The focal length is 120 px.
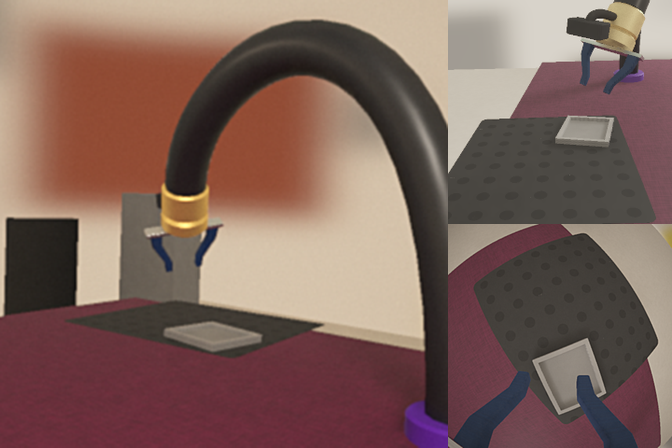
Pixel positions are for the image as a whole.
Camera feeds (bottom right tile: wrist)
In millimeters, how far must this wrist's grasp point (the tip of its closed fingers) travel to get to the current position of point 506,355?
128

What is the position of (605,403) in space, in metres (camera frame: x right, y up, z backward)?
(0.093, -0.138, -0.199)

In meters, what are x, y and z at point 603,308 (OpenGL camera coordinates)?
(0.081, 0.051, -0.205)

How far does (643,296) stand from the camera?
50.89 inches

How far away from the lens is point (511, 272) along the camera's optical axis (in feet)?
0.616

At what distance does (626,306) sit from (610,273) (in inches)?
3.14

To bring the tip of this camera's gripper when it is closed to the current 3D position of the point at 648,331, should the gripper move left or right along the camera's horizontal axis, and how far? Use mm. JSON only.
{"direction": "right", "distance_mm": 213}

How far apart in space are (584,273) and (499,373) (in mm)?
242

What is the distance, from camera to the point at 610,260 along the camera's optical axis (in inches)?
8.41

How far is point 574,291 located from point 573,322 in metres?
0.057

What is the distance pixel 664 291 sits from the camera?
1381 mm

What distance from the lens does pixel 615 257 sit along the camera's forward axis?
1.271 meters

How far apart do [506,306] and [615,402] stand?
0.939 feet

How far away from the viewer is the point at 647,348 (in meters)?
0.215

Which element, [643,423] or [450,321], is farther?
[643,423]

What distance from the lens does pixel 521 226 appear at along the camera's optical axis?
44.76 inches

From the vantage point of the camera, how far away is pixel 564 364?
7.45 inches

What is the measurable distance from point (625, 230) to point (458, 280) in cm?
274.3

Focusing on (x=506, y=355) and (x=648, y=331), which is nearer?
(x=506, y=355)

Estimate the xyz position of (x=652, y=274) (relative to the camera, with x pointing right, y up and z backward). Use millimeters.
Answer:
(1575, 1061, -1358)

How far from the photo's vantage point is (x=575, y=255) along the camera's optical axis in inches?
8.02

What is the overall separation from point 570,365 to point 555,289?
135 millimetres

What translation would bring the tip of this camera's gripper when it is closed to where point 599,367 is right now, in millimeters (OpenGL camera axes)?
(77, -25, -112)

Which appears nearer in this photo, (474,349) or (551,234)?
(474,349)

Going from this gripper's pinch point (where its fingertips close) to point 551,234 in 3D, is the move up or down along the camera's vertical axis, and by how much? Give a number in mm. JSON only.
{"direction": "up", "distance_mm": 272}
